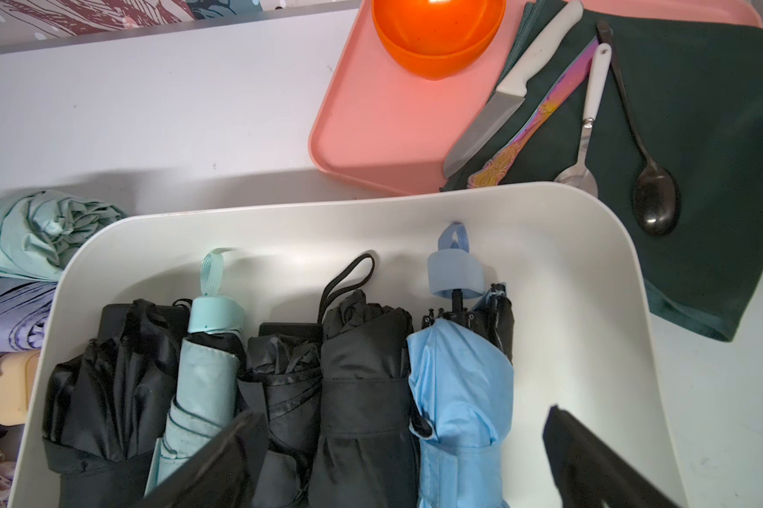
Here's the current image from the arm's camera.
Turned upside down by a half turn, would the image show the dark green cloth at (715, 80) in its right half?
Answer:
No.
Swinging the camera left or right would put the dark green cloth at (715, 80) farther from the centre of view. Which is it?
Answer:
Left.
